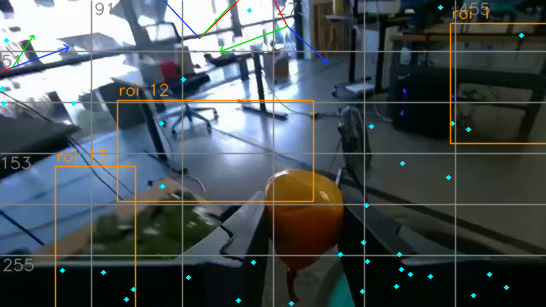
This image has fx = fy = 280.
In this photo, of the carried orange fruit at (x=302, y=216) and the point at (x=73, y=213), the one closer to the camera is the carried orange fruit at (x=302, y=216).
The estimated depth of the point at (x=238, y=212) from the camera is 8 cm.
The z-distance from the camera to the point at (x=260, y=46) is 286 cm.
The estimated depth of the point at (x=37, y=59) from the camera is 256 cm.
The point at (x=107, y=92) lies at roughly 292 cm from the camera.
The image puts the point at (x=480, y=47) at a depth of 234 cm.
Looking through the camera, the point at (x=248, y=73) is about 403 cm away.
